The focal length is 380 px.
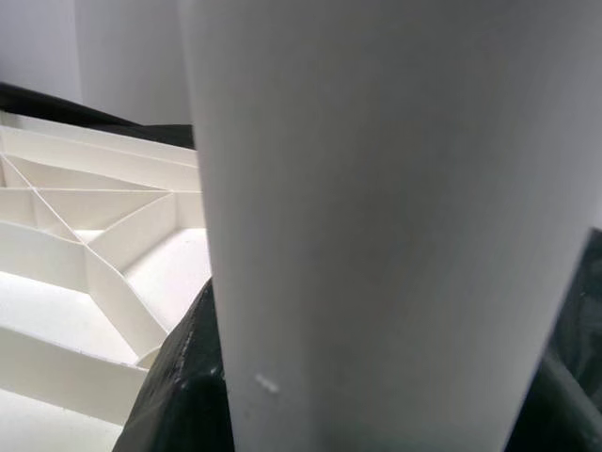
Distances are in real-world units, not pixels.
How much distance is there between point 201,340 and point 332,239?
3.0 cm

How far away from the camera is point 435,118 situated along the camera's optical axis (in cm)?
4.4

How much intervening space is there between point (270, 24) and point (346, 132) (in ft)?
0.052

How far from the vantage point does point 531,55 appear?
0.043 metres

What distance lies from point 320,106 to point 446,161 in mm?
17

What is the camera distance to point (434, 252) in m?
0.050

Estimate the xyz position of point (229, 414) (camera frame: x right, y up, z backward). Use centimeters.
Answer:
(-1.2, -3.2, -6.3)

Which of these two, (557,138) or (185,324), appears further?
(185,324)

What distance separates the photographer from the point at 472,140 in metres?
0.045

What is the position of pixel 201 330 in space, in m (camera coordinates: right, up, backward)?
(-0.017, -0.019, -0.066)

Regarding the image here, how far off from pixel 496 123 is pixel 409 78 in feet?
0.039

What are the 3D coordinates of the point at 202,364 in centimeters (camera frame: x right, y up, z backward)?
(-1.6, -2.3, -6.1)

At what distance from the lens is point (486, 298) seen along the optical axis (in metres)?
0.053

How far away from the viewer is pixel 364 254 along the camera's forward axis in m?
0.051

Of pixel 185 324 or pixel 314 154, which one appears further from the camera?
pixel 185 324

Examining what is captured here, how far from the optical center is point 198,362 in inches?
2.40

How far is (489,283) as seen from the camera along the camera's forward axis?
0.171 feet

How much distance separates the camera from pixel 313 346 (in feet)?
0.189
